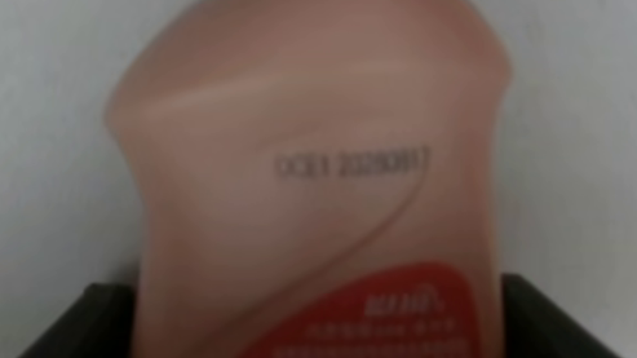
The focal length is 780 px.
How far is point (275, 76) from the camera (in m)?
0.083
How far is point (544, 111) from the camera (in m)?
0.115
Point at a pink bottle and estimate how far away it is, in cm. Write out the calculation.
Location: (313, 222)
Edge pixels: (107, 107), (498, 107)
Size in the image = 498 − 107 = 391 px
True size ≈ 4.6 cm
Depth = focal length × true size / size in the image = 780 × 4.6 / 391 = 9.2 cm
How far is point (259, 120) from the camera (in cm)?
8.4
